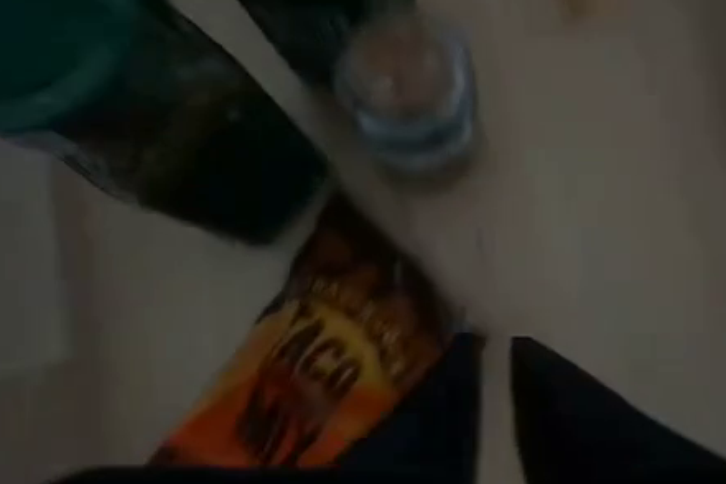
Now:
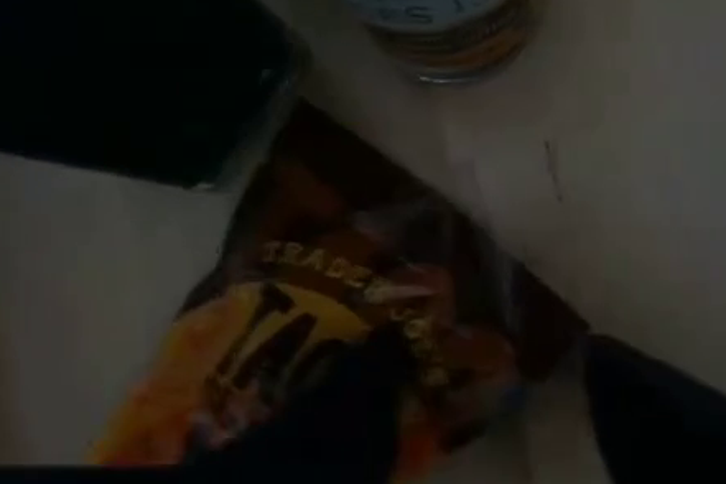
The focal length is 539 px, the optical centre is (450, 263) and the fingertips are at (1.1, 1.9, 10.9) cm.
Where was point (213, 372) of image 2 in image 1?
[270, 350]
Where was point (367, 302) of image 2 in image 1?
[362, 317]
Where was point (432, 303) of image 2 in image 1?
[399, 321]
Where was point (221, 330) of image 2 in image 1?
[277, 329]
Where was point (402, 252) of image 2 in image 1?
[386, 288]
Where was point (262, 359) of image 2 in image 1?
[292, 345]
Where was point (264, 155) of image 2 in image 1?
[314, 225]
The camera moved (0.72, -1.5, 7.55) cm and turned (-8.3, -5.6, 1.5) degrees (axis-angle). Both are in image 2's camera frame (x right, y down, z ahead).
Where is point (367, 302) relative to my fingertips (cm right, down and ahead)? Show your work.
In image 1: (362, 317)
Lens distortion: small
Corrected for the turn = (362, 317) rotated by (8.3, 5.6, -1.5) degrees = (416, 240)
Shift in y = 240 - 302 = -62 px
Pixels from centre = 240 - 263 = -23 px
Depth = (focal length · move down - pixels from centre · move ahead) / shift = (539 · (-1.5) - (-23) · 7.55) / (-62) = (-808.5 - (-173.65)) / (-62) = -634.85 / (-62) = 10.2 cm
Right of the camera = (x - centre x) · depth / focal length = (367 - 450) · 10.2 / 539 = -1.6 cm
Down from the camera = (y - centre y) · depth / focal length = (302 - 263) · 10.2 / 539 = 0.7 cm
From the fingertips = (right, down, depth) - fingertips = (-1.6, 0.7, 10.2) - (1.1, 1.9, 10.9) = (-2.7, -1.2, -0.7) cm
If I closed now, would that point be between the fingertips? maybe
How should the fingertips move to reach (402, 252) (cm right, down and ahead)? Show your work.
In image 1: (386, 288)
Lens distortion: small
Corrected for the turn = (386, 288) rotated by (8.3, 5.6, -1.5) degrees = (439, 211)
Shift in y = 211 - 252 = -41 px
Pixels from centre = 211 - 263 = -52 px
Depth = (focal length · move down - pixels from centre · move ahead) / shift = (539 · (-1.5) - (-52) · 7.55) / (-41) = (-808.5 - (-392.6)) / (-41) = -415.9 / (-41) = 10.1 cm
Right of the camera = (x - centre x) · depth / focal length = (402 - 450) · 10.1 / 539 = -0.9 cm
Down from the camera = (y - centre y) · depth / focal length = (252 - 263) · 10.1 / 539 = -0.2 cm
From the fingertips = (right, down, depth) - fingertips = (-0.9, -0.2, 10.1) - (1.1, 1.9, 10.9) = (-2.0, -2.1, -0.8) cm
If I closed now, would that point be between the fingertips? no
